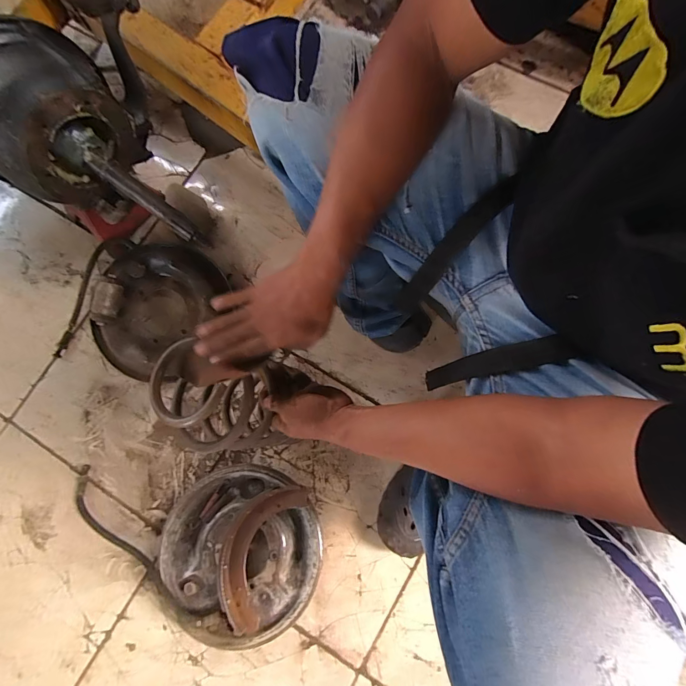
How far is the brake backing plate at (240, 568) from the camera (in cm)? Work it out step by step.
Edges: (240, 464), (240, 649)
Real size ≈ 32.4 cm
Size in the image = 649 − 464 = 185 px
Focal length ≈ 350 px
Depth = focal length × real size ÷ size in the image = 350 × 32.4 ÷ 185 = 61.3 cm
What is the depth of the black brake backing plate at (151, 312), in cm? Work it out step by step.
Edges: (202, 252), (103, 355)
Real size ≈ 28.0 cm
Size in the image = √((202 − 103)² + (355 − 252)²) = 143 px
Depth = focal length × real size ÷ size in the image = 350 × 28.0 ÷ 143 = 68.5 cm
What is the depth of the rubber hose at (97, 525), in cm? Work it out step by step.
Edges: (80, 467), (152, 574)
Real size ≈ 23.9 cm
Size in the image = √((152 − 80)² + (574 − 467)²) = 129 px
Depth = focal length × real size ÷ size in the image = 350 × 23.9 ÷ 129 = 64.8 cm
